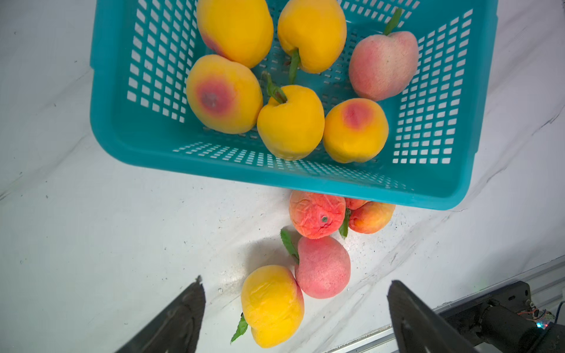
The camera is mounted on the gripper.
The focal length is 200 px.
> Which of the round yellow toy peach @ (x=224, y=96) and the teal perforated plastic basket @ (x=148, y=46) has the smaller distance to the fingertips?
the round yellow toy peach
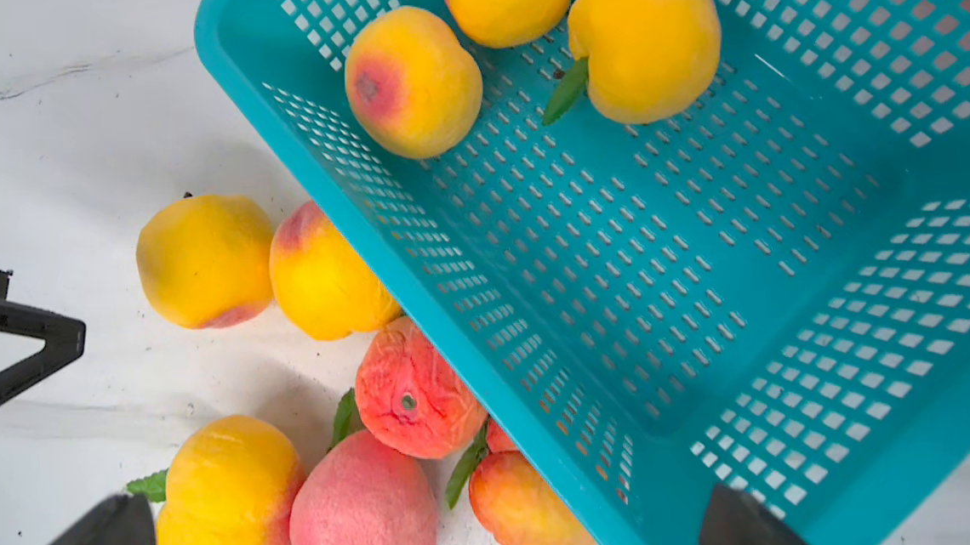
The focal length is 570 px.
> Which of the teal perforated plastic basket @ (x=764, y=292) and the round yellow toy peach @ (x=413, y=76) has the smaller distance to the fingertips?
the round yellow toy peach
